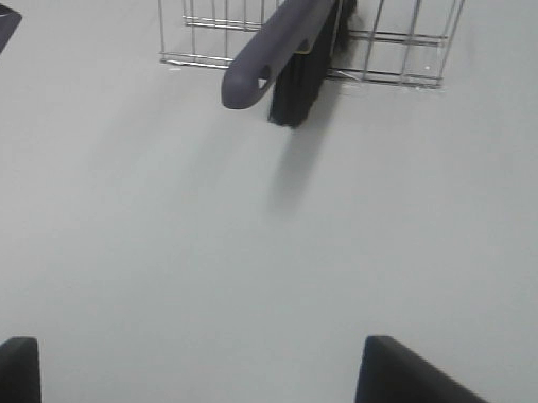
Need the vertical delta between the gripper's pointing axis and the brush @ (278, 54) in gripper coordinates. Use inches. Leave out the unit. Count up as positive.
+2.3
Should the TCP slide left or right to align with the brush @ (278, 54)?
right
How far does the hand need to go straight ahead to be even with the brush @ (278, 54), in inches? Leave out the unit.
11.2
